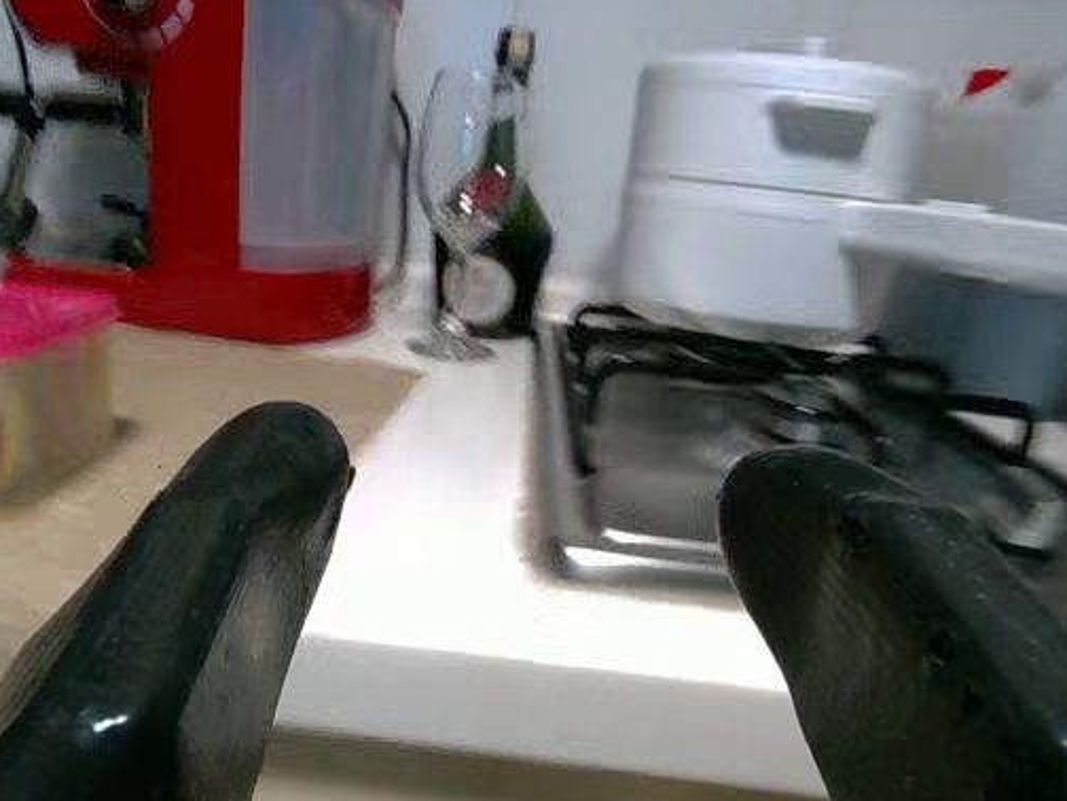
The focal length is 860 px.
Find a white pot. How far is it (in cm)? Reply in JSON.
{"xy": [765, 119], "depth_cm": 51.8}
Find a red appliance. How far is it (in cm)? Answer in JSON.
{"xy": [246, 20], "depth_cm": 55.5}
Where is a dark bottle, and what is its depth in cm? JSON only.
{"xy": [496, 293], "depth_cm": 68.1}
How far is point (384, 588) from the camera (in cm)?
28.4
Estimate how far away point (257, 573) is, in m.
0.07
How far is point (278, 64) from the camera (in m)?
0.57
